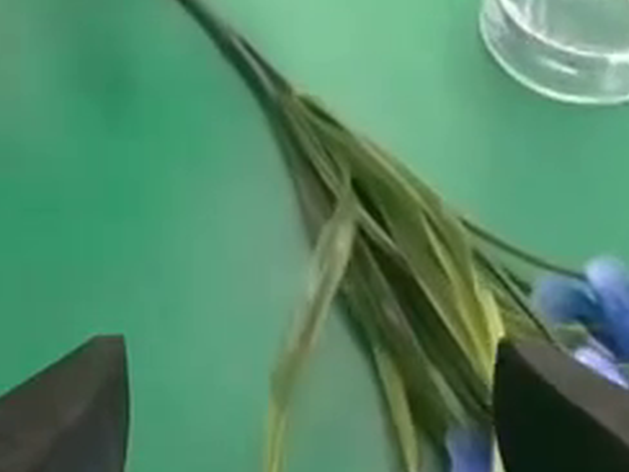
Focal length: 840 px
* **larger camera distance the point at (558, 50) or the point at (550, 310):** the point at (558, 50)
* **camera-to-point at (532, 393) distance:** 10 cm
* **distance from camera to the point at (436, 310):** 21 cm
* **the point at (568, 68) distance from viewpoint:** 25 cm
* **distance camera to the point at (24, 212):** 25 cm
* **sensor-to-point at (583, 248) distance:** 24 cm
